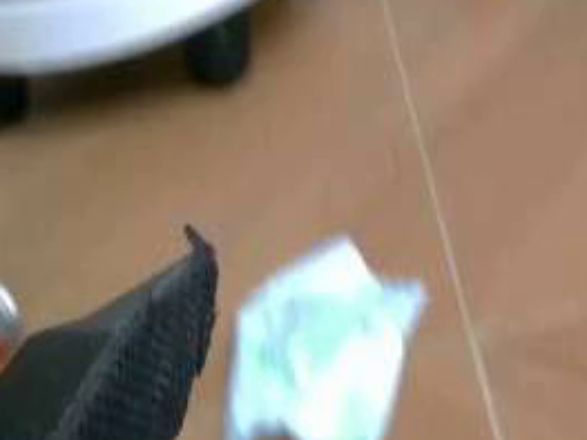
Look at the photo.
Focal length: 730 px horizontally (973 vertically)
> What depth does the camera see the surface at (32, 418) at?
~8.8 cm
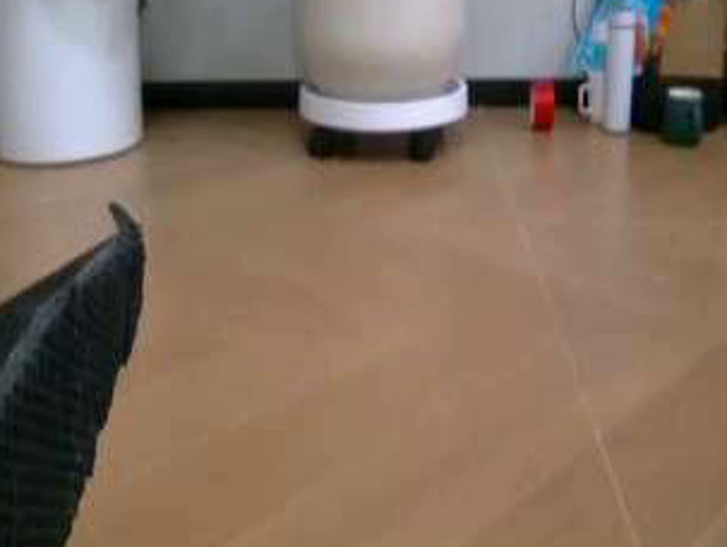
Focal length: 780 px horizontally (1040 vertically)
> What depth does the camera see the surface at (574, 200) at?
~148.5 cm
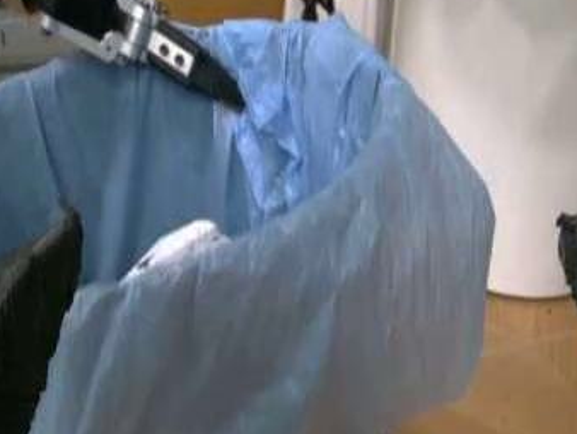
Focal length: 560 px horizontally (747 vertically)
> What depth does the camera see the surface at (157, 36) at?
~33.2 cm
